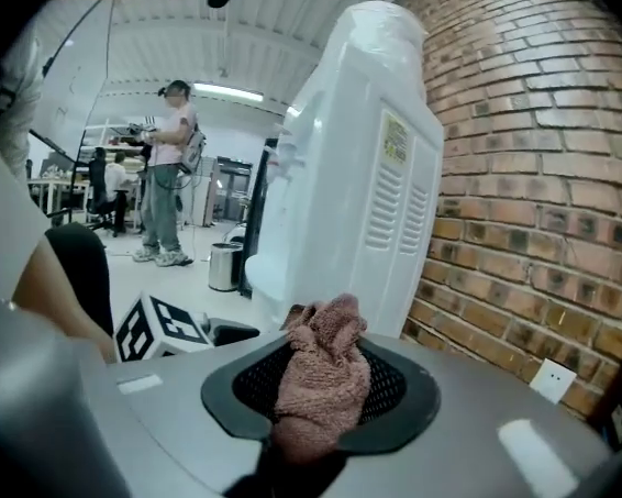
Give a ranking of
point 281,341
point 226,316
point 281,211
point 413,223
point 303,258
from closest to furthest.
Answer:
point 281,341, point 303,258, point 413,223, point 281,211, point 226,316

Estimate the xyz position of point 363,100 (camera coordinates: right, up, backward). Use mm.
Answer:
(64, 191, -164)

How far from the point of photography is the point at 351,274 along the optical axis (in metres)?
0.215

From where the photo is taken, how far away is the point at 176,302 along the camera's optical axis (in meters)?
0.805

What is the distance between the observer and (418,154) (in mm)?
225

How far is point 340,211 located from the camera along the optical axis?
0.186 m

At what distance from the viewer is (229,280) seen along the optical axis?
110.2 cm

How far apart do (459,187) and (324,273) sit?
1.433 ft

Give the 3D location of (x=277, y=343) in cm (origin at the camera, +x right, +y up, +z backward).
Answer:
(-1.9, -5.2, -8.3)

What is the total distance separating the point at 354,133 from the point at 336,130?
0.025m

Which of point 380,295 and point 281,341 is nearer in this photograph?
point 281,341

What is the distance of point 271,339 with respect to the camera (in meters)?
0.089

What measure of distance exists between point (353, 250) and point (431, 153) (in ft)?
0.822

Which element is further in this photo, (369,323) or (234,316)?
(234,316)

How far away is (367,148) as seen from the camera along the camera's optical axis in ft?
0.600

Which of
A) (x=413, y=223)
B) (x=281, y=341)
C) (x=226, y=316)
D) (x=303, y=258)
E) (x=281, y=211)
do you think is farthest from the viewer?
(x=226, y=316)

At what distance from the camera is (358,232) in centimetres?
20.5

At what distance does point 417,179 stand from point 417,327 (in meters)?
0.405

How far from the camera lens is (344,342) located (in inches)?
2.95

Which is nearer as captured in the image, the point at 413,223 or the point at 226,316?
the point at 413,223

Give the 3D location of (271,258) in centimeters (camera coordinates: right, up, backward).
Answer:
(-9.1, -2.3, -38.0)

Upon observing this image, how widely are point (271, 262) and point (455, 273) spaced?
0.451 metres

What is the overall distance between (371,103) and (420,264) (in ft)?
0.944
